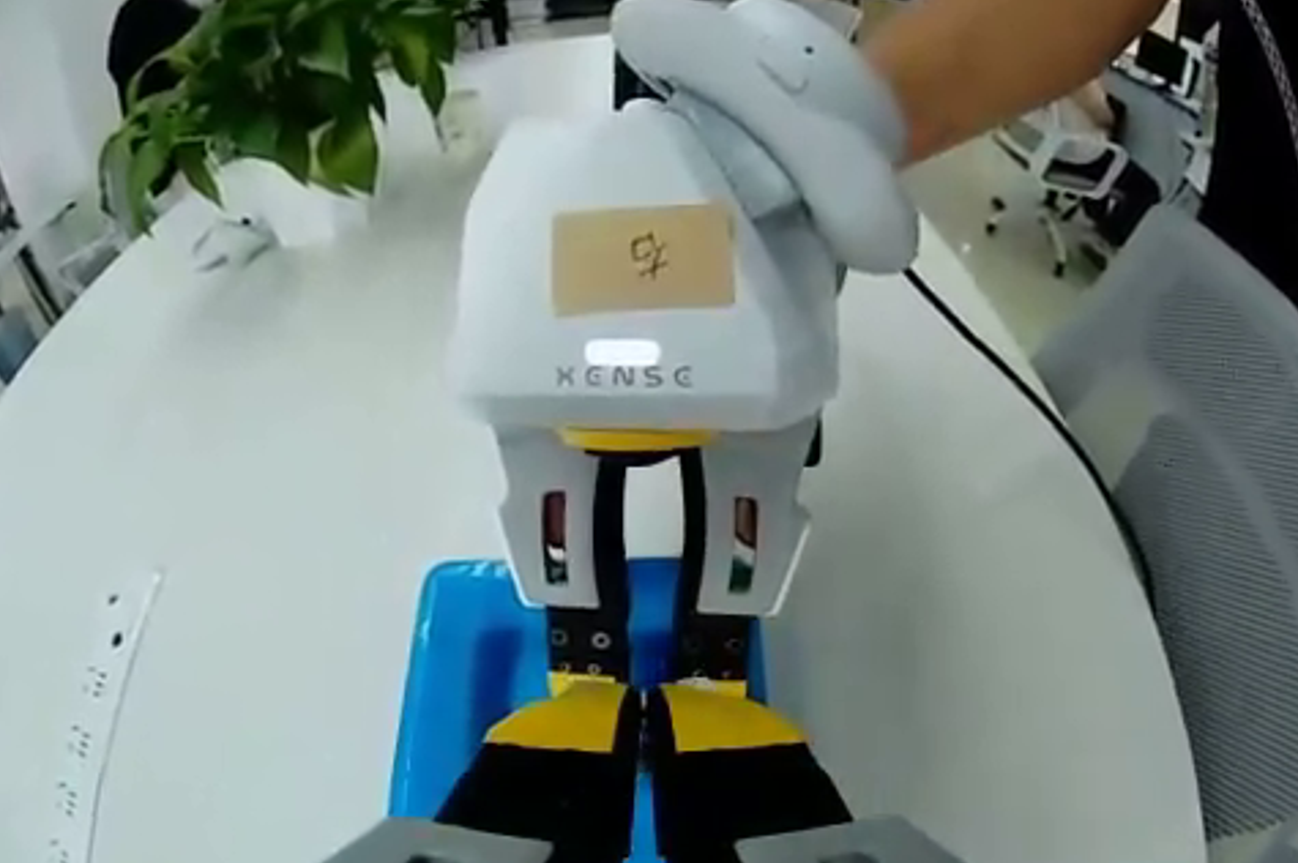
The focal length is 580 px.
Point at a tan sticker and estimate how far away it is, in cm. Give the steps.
Location: (662, 258)
Endpoints: (554, 264), (734, 254)
Size in pixels = sqrt((734 - 554)^2 + (264 - 254)^2) = 180 px
Physical size: about 2.6 cm
Distance from the camera = focal length * physical size / size in pixels = 580 * 2.6 / 180 = 8.4 cm
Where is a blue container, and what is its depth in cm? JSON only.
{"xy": [479, 656], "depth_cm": 22.3}
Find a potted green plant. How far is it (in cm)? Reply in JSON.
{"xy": [280, 66], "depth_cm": 33.1}
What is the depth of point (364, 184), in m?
0.44
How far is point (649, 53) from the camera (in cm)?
7.9
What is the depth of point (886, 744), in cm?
19.3
